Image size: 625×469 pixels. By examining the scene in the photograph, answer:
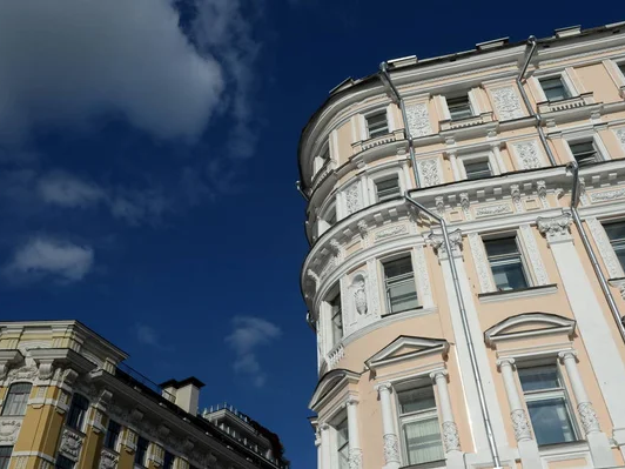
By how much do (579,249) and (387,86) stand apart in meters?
11.5

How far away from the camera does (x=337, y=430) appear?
20.4 m

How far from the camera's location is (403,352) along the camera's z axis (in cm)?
1912

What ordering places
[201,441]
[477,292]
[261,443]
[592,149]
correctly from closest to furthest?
1. [477,292]
2. [592,149]
3. [201,441]
4. [261,443]

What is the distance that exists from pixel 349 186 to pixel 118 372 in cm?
2218

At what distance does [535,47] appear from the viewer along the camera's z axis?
27.3 meters

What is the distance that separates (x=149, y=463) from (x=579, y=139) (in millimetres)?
31126

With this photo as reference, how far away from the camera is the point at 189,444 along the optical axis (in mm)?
42736

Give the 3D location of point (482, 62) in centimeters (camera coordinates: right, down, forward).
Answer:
(748, -755, 2754)

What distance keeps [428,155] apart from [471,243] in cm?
488

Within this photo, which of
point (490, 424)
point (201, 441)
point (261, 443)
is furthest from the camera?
point (261, 443)

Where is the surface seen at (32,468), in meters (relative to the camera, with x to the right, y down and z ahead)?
(-14.06, 11.73, 31.52)

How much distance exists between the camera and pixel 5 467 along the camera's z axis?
3198 centimetres

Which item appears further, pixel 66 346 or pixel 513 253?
pixel 66 346

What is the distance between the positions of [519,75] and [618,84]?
13.0ft

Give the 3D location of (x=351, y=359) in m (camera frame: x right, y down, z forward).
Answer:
(1.29, 4.08, 20.51)

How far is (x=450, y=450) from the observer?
16.7m

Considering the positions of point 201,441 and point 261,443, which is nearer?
point 201,441

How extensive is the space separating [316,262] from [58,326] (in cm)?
2034

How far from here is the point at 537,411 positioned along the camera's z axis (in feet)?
57.2

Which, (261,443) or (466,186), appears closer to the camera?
(466,186)

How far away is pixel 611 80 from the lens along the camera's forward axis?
26.3 meters

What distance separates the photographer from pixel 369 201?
24.3 metres
